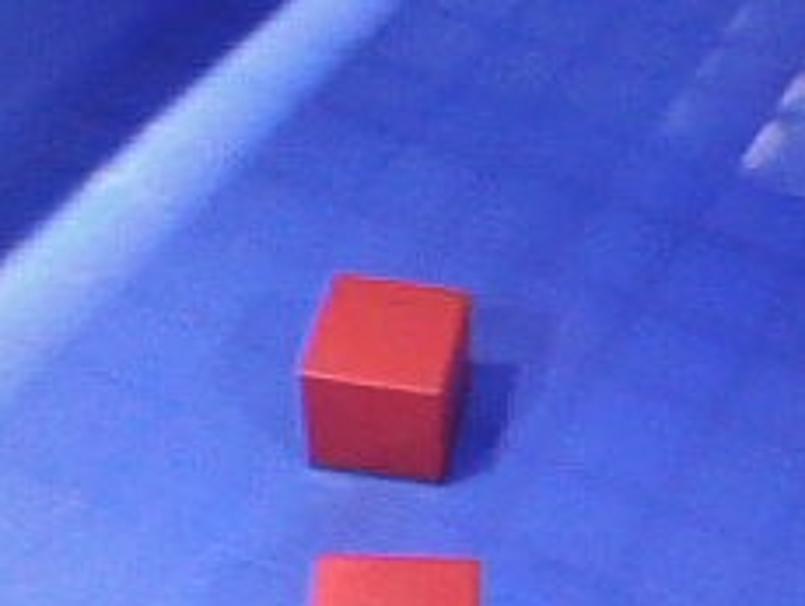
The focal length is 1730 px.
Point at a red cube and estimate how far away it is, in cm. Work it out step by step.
Pixel: (386, 355)
Opposite edges: (369, 469), (395, 282)
Span in the image = sqrt((395 - 369)**2 + (469 - 282)**2) = 189 px
True span ~ 4.7 cm
Distance from the camera = focal length * true span / span in the image = 1730 * 4.7 / 189 = 43.0 cm
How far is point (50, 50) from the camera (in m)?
0.506
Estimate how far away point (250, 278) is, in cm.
48.3
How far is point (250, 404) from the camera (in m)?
0.450
